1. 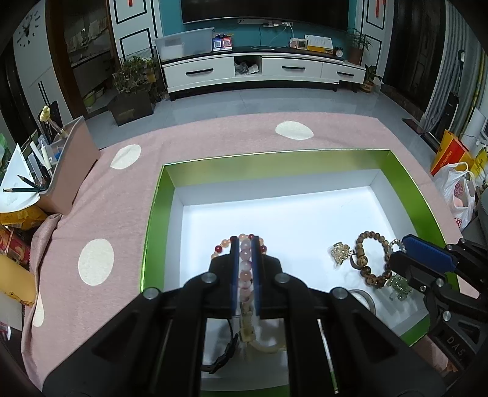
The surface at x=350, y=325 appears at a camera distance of 4.7 cm.
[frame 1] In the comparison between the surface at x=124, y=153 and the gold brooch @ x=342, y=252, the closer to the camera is the gold brooch @ x=342, y=252.
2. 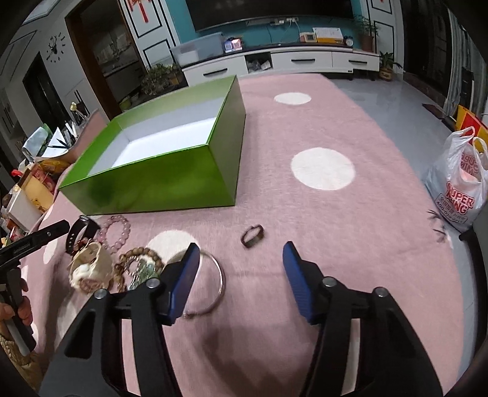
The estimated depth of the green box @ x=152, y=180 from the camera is 16.1 cm.
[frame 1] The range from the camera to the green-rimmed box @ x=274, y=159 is 18.3 cm.
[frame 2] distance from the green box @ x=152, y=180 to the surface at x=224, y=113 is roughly 9.3 cm
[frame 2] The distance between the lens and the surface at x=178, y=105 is 29.9 cm.
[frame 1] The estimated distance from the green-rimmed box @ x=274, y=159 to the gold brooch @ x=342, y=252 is 12.0 cm.
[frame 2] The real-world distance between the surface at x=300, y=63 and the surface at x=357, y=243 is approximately 185.3 cm.
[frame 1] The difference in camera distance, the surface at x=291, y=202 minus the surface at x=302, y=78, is -125.2 cm.
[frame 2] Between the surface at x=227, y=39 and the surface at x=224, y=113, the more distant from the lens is the surface at x=227, y=39.
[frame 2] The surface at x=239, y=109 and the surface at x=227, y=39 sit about 177.8 cm from each other.
